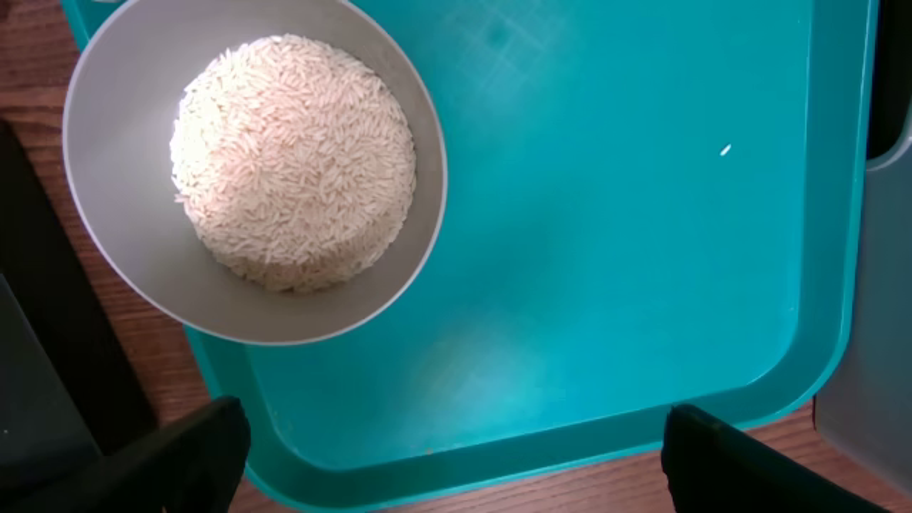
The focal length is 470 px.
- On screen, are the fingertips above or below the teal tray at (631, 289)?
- In the image, the fingertips are below the teal tray at (631, 289).
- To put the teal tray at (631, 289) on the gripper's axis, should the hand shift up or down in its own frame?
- You'd move down.
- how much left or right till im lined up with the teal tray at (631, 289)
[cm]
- Estimate: 8.4 cm right.
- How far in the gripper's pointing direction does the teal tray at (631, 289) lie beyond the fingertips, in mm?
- I'd say 123 mm.
